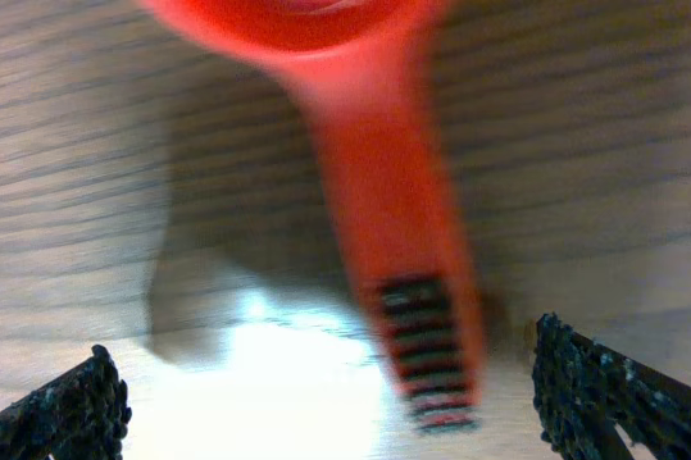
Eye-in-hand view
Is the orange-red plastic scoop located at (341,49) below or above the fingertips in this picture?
Above
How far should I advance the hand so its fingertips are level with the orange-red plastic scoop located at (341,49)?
2 centimeters
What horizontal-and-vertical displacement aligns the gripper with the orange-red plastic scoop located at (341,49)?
Right by 1 centimeter, up by 7 centimeters
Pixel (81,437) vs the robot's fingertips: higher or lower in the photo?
Lower
